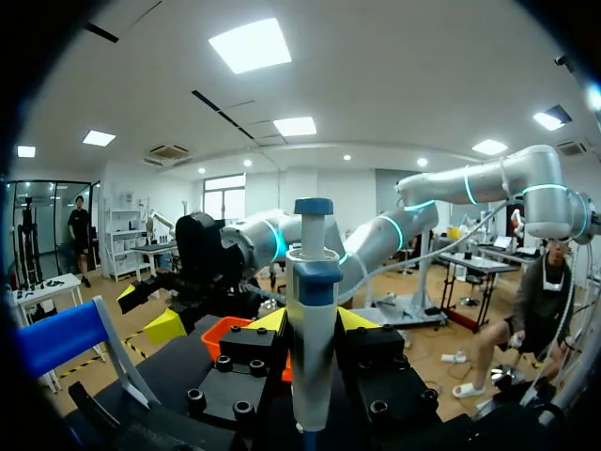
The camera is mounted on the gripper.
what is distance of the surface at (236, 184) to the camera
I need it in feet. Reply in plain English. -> Maybe 18.1 ft.
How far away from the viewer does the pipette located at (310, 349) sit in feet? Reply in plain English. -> The depth is 0.3 ft.
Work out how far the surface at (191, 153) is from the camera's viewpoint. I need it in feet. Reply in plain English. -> About 11.4 ft.
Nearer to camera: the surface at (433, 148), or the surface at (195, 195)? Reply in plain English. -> The surface at (433, 148) is closest.
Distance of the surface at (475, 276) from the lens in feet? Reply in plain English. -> It's about 6.8 ft away.
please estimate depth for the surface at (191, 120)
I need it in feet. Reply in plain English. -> Its depth is about 7.1 ft.
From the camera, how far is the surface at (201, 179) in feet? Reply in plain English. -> 18.2 ft from the camera.
